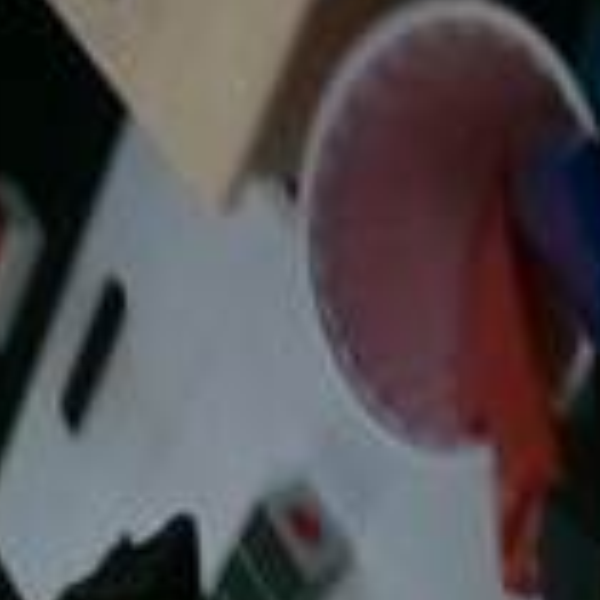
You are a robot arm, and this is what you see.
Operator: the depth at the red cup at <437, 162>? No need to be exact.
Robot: Its depth is about 30 centimeters.
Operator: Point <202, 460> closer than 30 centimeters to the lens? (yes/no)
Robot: no
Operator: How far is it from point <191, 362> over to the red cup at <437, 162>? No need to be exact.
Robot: Around 19 centimeters.
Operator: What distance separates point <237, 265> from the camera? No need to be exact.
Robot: Looks like 43 centimeters.
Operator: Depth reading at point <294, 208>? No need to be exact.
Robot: Close to 41 centimeters.
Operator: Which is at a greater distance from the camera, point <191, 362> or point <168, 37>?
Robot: Point <191, 362> is deeper.
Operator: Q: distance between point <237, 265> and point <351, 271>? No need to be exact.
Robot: Around 14 centimeters.
